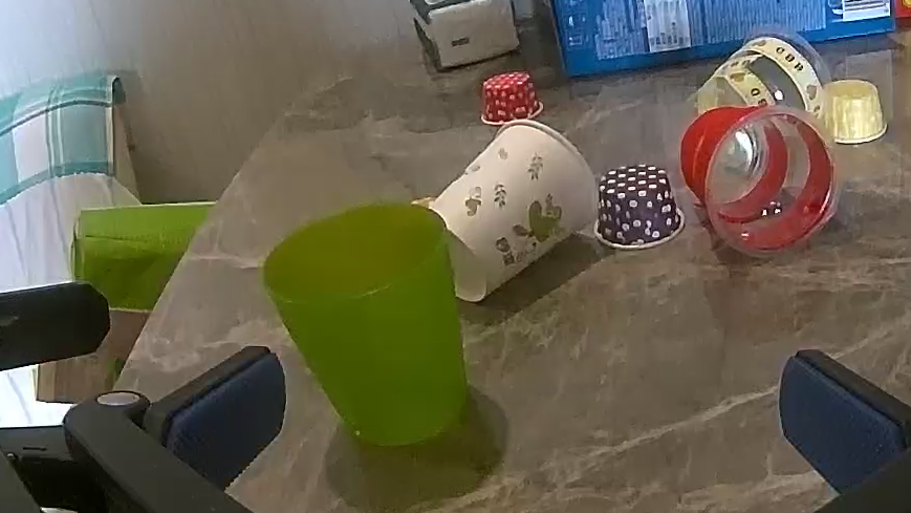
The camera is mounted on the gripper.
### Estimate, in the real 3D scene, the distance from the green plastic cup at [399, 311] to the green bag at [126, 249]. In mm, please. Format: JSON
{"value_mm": 420}

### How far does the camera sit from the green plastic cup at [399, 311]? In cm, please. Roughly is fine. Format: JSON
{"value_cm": 28}

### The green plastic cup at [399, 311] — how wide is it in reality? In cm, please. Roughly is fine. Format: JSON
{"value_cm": 6}

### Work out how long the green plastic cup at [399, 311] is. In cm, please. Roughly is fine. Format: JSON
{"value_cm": 10}

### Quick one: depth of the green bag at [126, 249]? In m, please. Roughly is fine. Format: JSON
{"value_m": 0.59}

